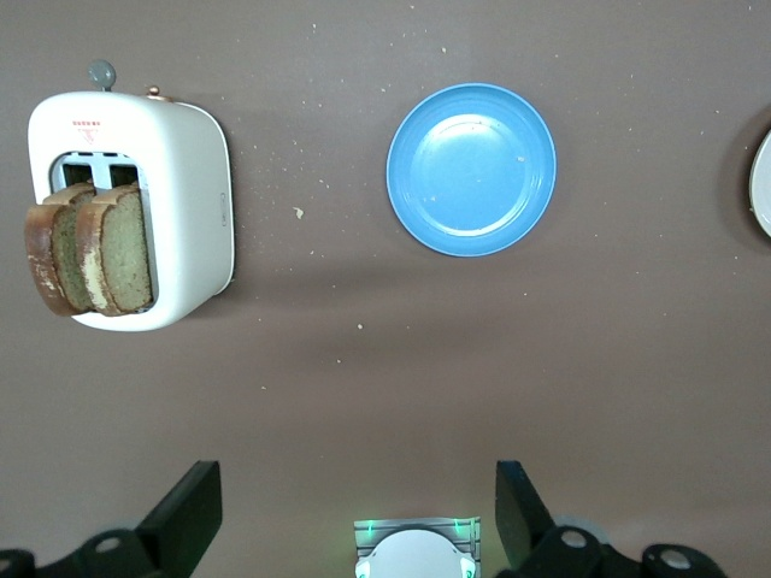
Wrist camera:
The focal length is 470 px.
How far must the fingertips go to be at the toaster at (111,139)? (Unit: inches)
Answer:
15.3 in
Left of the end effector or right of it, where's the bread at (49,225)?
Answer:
left
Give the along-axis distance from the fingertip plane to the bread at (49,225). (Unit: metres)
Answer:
0.209 m
